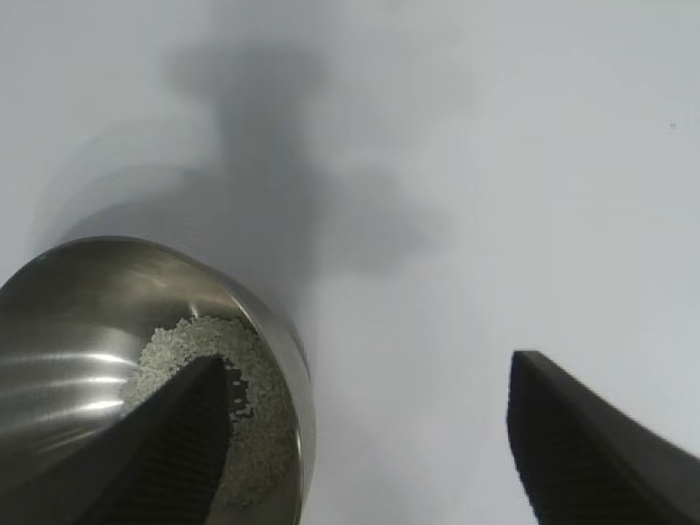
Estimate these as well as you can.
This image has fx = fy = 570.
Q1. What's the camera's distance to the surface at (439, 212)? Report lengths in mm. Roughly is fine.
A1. Its depth is about 329 millimetres.

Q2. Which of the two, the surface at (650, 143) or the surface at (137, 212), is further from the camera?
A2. The surface at (137, 212) is farther.

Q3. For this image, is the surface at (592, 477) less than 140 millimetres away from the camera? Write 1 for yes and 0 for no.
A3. 1

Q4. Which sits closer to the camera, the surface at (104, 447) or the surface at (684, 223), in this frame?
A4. The surface at (104, 447) sits closer.

